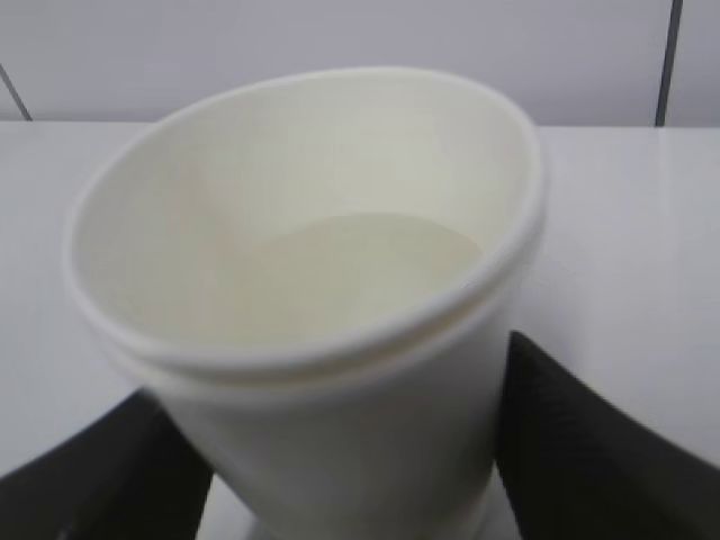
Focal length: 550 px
(1) Depth-wise, which is further back, point (294, 56) or point (604, 368)?
Solution: That would be point (294, 56).
(2) Please tell me the depth of point (574, 345) as seen from the camera. Use centimetres.
Solution: 16.1 centimeters or so.
(3) Which lies at the greater depth: point (267, 19) or point (18, 297)?
Solution: Point (267, 19), by depth.
(4) How far is point (18, 297) from point (574, 345) in centimetres?
Solution: About 21.7 centimeters, straight-line.
(5) Check whether point (181, 449) lies at a greater depth than point (530, 330).
Solution: no
(6) Estimate the distance that separates point (530, 330) and point (294, 56). Use centimetres.
Solution: Looks like 20.4 centimeters.
(7) Compute the norm of the vector from point (267, 19) to point (181, 449). Use centimetres.
Solution: It's about 25.1 centimeters.
